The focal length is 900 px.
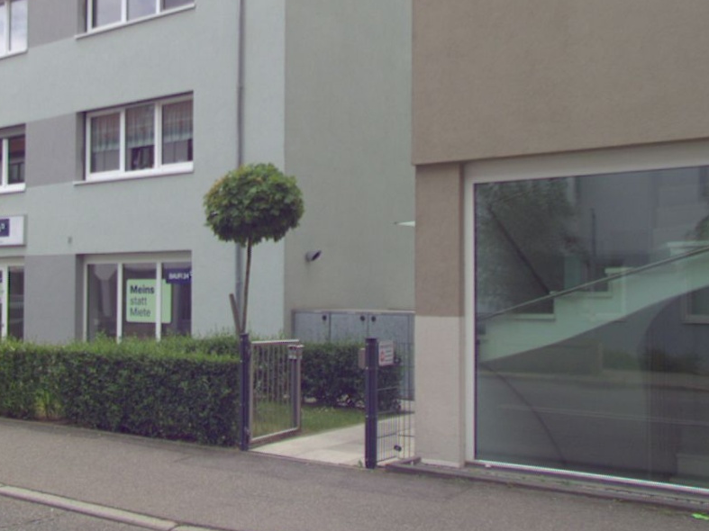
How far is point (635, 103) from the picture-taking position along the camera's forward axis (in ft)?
23.7

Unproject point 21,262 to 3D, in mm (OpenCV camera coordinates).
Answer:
(-6745, -70, 17435)

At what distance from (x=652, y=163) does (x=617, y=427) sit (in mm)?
2897

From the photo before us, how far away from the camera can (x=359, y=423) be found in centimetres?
1046

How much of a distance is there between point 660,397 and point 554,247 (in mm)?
1901

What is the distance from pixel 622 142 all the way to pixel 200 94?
29.8 ft

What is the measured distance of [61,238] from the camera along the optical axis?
1652cm

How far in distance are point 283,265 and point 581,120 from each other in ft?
23.8

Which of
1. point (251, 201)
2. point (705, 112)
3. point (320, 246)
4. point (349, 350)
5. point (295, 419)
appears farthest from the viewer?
point (320, 246)

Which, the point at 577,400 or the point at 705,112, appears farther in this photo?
the point at 577,400

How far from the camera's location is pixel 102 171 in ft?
60.5

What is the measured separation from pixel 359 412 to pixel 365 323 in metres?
2.29

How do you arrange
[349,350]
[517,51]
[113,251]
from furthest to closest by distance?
[113,251]
[349,350]
[517,51]

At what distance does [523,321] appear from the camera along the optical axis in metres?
7.98

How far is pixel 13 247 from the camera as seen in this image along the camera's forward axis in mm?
17109

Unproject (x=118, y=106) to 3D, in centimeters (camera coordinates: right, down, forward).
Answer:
(-428, -283, 1595)

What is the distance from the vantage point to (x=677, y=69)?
7.10 metres

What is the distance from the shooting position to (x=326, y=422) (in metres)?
10.5

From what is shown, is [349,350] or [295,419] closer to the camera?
[295,419]

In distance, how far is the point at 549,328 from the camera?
7.90m

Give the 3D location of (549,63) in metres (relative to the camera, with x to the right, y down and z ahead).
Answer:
(1.48, -1.54, 7.52)

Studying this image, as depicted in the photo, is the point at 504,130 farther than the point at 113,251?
No

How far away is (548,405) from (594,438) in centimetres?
74
